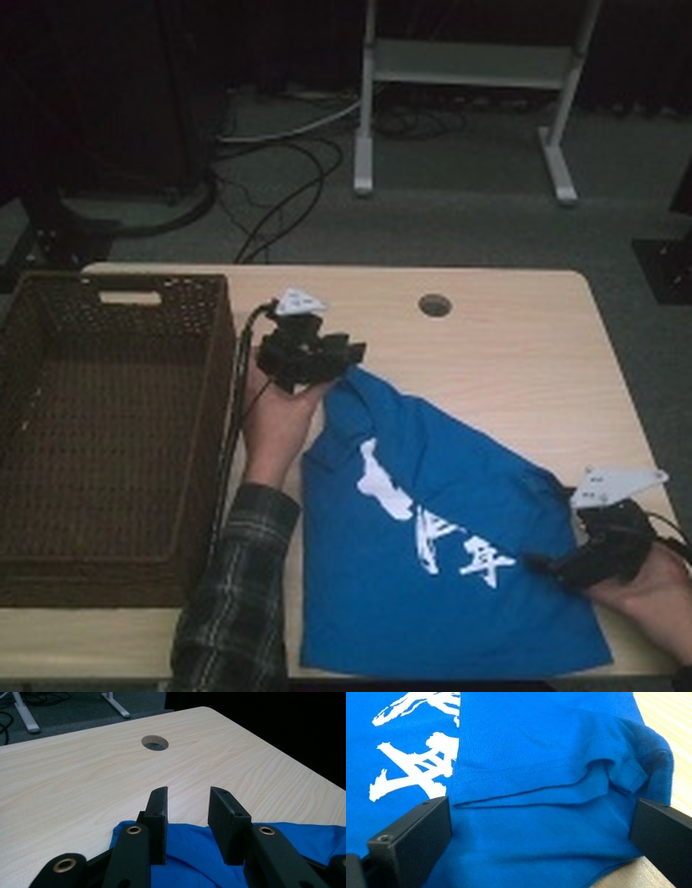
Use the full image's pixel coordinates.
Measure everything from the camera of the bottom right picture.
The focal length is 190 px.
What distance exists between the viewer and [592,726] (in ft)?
0.315

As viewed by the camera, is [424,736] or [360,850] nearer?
[360,850]

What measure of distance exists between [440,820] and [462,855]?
0.018 meters

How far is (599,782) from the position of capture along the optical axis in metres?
0.087

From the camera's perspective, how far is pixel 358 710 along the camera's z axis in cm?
12.4

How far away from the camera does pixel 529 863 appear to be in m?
0.075

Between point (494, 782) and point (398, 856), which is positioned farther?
point (494, 782)

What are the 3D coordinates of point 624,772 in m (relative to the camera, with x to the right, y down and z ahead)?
(0.049, -0.008, 0.084)

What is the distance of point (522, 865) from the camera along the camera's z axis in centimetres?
7.5

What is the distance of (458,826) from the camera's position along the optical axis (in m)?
0.084

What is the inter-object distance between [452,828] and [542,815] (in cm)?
4.1

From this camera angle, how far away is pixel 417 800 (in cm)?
9.1

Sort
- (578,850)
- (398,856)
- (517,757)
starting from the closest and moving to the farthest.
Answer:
(398,856) → (578,850) → (517,757)

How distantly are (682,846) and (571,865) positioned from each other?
37mm

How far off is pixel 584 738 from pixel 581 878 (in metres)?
0.067

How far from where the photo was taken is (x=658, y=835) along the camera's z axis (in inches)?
2.54

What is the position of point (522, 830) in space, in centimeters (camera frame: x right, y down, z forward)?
(0.2, 1.8, 8.2)
